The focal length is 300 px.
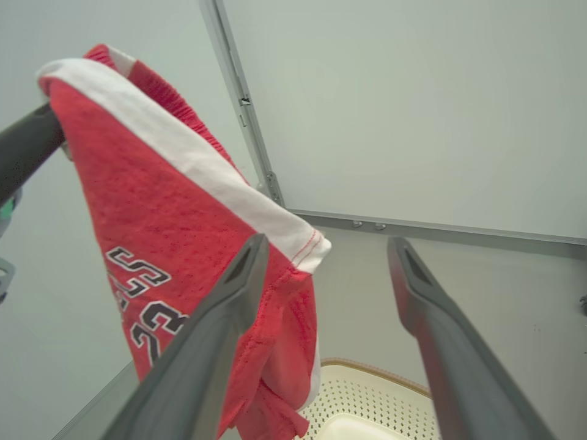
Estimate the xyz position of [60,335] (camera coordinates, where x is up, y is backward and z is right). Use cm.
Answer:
(-22.2, -59.5, -44.7)

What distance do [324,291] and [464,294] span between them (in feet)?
1.21

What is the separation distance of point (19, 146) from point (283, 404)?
21.0 cm

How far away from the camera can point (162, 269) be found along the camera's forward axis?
0.501 feet

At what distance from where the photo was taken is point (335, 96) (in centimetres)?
82.3

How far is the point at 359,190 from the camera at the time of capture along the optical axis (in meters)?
0.95

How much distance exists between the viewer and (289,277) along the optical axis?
18.1cm

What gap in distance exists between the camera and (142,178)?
142 millimetres

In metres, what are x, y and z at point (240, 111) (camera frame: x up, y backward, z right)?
(0.325, -0.909, -0.157)

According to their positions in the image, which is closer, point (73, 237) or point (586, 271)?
point (73, 237)

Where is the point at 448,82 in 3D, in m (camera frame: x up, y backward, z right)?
(0.318, -0.659, 0.357)

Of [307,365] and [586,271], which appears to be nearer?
[307,365]

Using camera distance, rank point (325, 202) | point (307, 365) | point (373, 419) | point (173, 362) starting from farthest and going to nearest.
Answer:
point (325, 202) > point (373, 419) > point (307, 365) > point (173, 362)

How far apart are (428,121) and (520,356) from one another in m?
0.56

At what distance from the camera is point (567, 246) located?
0.72 m

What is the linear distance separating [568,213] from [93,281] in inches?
42.60

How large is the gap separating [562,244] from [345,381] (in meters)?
0.69

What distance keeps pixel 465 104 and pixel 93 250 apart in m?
0.87

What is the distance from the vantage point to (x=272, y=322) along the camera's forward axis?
0.574ft

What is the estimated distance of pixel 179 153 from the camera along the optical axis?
0.15 meters

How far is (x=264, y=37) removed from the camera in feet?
2.75

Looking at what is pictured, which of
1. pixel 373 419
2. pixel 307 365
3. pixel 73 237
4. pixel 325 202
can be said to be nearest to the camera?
pixel 307 365
